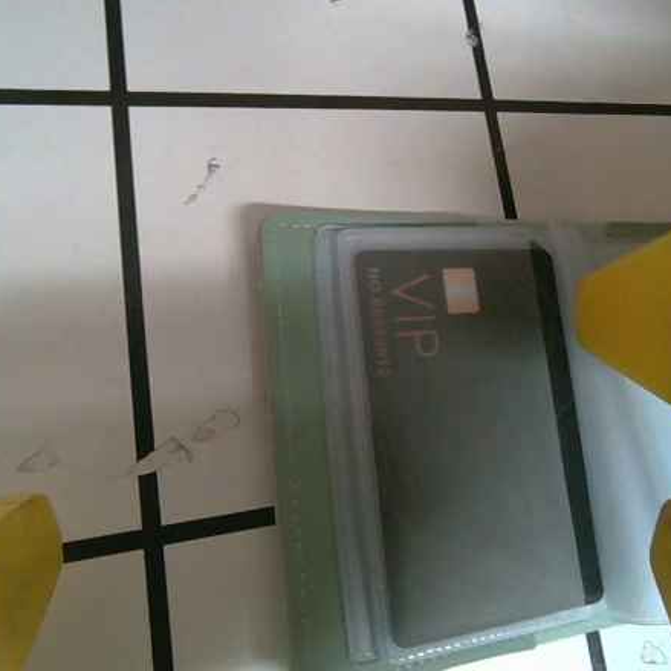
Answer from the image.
the credit card distance from lens: 14 cm
object length the credit card: 9 cm
